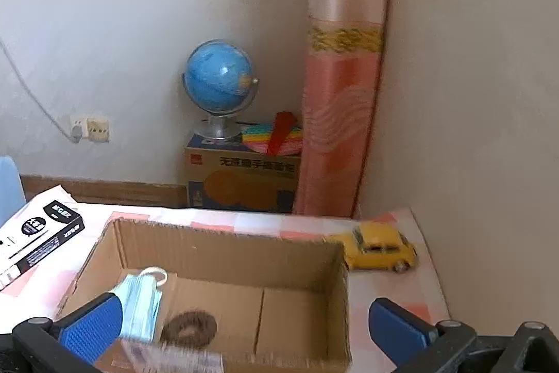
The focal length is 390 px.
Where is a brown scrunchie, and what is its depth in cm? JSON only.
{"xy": [189, 327], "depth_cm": 34.5}
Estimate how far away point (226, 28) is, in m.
1.092
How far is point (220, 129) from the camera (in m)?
1.139
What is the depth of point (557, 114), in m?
0.207
